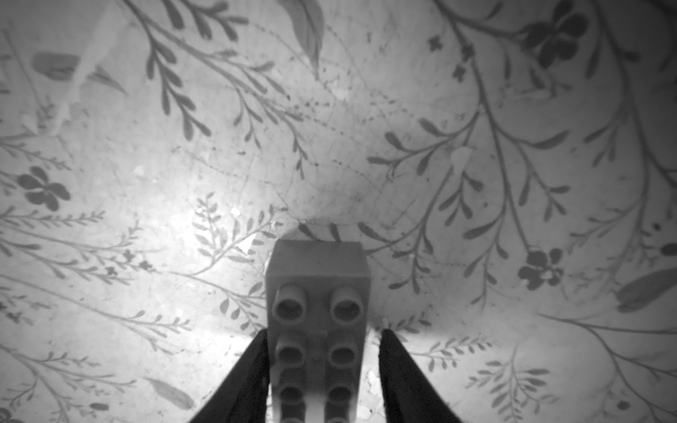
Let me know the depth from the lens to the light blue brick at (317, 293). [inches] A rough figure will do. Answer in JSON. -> {"answer_in": 3}
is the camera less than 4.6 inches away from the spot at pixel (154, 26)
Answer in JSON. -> {"answer": true}
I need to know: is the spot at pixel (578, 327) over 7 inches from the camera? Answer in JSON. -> {"answer": false}
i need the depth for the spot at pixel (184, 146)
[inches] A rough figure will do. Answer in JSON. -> {"answer_in": 3}
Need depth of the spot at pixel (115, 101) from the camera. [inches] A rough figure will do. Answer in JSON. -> {"answer_in": 3}
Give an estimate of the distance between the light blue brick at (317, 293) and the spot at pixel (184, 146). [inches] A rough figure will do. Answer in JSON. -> {"answer_in": 2}
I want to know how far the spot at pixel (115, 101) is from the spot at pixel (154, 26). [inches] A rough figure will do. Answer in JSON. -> {"answer_in": 1}
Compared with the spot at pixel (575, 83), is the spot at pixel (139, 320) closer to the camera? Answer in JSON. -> {"answer": false}
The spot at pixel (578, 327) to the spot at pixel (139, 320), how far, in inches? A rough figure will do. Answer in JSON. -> {"answer_in": 7}
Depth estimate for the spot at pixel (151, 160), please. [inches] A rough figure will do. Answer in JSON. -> {"answer_in": 3}
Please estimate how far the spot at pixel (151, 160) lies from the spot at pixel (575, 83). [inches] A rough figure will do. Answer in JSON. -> {"answer_in": 5}
